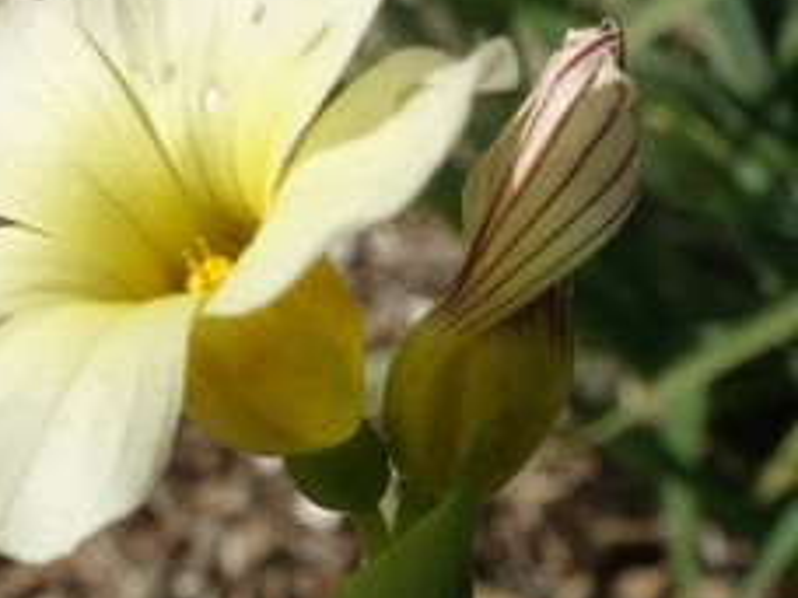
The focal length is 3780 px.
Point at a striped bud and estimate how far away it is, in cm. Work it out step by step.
Position in the image: (519, 278)
Endpoints: (432, 494), (614, 22)
Size in pixels = √((614 - 432)² + (494 - 22)²) = 506 px
Real size ≈ 2.1 cm
Depth = focal length · real size / size in pixels = 3780 · 2.1 / 506 = 15.7 cm
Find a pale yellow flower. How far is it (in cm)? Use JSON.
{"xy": [131, 218], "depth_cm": 16.6}
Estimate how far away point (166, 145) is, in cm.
16.5
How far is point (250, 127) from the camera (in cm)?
16.0
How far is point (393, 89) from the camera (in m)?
0.15
